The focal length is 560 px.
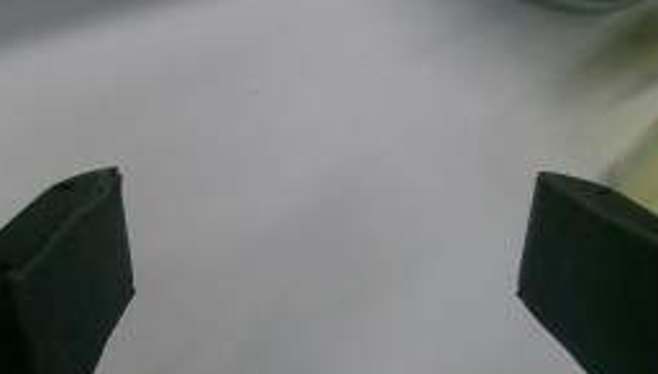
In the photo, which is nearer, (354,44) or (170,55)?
(170,55)

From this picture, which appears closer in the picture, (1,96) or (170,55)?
(1,96)

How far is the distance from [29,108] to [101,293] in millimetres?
111

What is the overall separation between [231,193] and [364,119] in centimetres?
6.0

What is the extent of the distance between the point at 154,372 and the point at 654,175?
0.200 m

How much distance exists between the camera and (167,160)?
0.583 ft

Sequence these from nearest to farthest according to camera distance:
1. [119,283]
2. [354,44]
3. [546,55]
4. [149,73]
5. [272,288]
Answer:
[119,283]
[272,288]
[149,73]
[354,44]
[546,55]

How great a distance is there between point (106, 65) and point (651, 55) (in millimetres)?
242

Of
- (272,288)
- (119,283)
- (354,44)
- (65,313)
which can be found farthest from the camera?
(354,44)

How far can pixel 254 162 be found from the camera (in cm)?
18.6

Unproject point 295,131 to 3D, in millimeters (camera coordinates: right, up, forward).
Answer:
(-12, 19, 197)

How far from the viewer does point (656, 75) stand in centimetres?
26.5

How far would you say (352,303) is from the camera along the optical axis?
0.558 feet

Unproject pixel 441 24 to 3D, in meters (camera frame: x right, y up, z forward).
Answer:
(0.048, 0.069, 0.246)

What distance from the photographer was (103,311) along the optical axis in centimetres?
9.0

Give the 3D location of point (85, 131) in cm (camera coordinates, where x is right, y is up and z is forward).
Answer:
(-7.9, 1.8, 17.5)

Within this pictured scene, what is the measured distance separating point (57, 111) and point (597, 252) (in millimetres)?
160

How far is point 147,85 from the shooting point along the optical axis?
0.190 m

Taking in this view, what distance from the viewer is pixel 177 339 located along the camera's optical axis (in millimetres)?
150

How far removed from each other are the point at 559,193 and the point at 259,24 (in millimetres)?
151

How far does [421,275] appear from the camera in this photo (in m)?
0.182

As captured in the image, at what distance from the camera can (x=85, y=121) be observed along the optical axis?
0.580 ft
